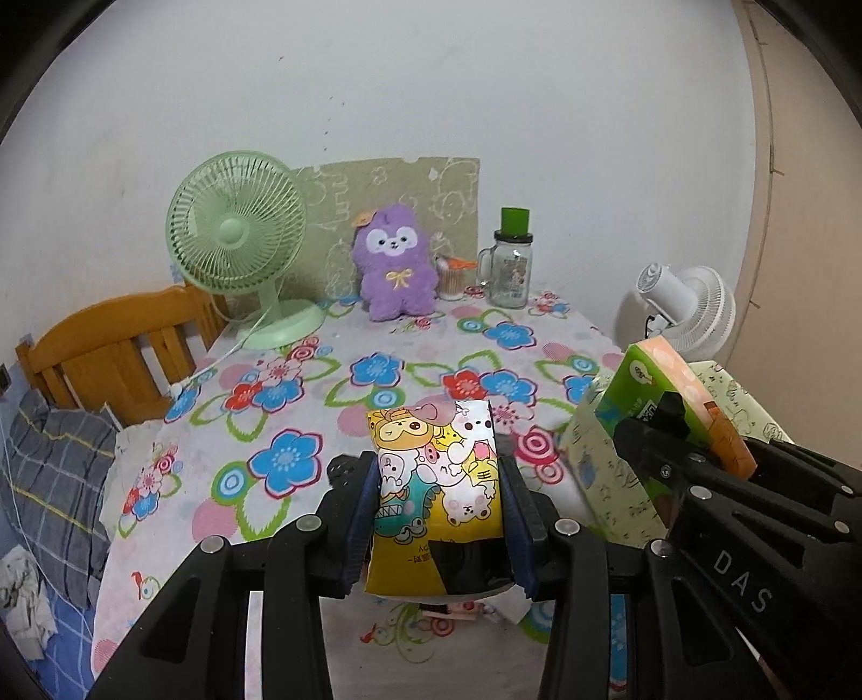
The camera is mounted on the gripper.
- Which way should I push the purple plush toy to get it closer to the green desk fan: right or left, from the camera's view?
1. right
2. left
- 2. left
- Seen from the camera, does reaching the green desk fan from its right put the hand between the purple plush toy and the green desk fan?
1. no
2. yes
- 2. yes
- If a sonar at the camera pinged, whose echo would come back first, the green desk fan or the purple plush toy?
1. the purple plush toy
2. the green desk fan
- 2. the green desk fan
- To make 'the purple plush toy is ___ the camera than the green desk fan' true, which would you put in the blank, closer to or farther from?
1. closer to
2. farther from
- 2. farther from
